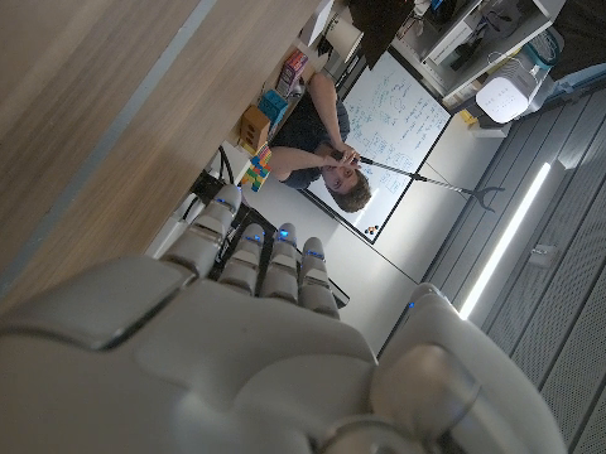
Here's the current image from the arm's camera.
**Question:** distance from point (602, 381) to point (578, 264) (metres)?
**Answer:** 0.571 metres

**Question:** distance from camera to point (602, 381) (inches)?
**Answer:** 38.8 inches

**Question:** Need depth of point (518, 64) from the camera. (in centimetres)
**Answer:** 166.9 centimetres

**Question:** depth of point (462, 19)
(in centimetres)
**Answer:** 177.1 centimetres

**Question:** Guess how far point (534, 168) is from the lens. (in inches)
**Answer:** 77.8 inches

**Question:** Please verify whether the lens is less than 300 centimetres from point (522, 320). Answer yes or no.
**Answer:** yes

